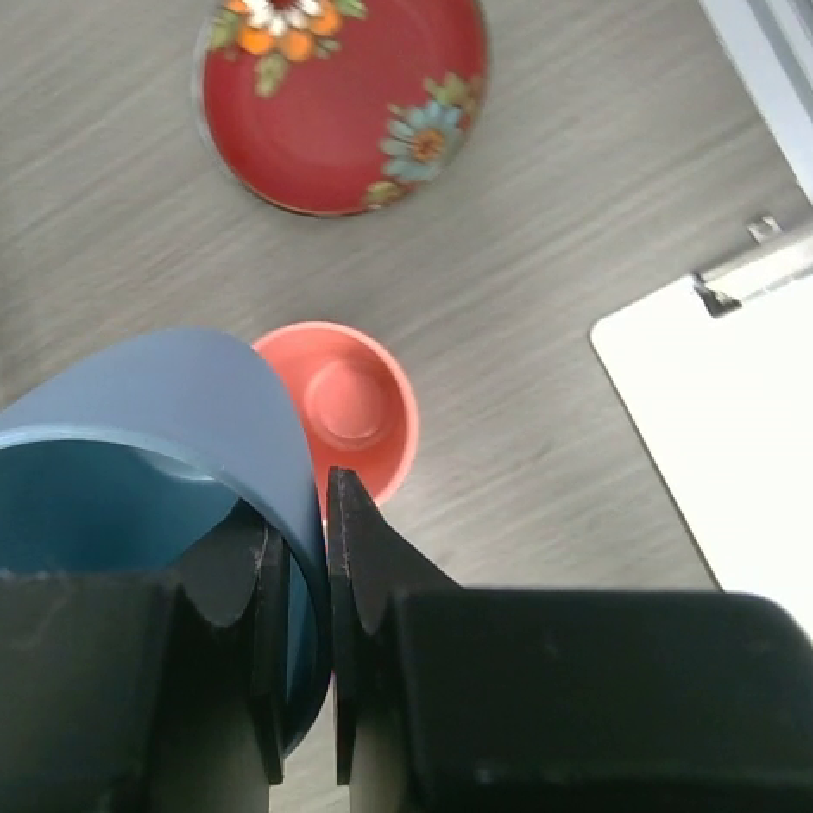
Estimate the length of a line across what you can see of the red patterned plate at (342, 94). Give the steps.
Actual size ≈ 15.7 cm
Edges: (199, 101), (484, 101)
Size in pixels = 484 - 199 = 285 px
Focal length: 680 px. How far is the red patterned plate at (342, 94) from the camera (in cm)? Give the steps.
Distance from the camera = focal length × actual size / size in pixels = 680 × 15.7 / 285 = 37.5 cm
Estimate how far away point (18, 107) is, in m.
0.438
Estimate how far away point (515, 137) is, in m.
0.389
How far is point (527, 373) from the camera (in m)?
0.396
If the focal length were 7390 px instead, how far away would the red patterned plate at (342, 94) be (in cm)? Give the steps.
Distance from the camera = focal length × actual size / size in pixels = 7390 × 15.7 / 285 = 407.1 cm
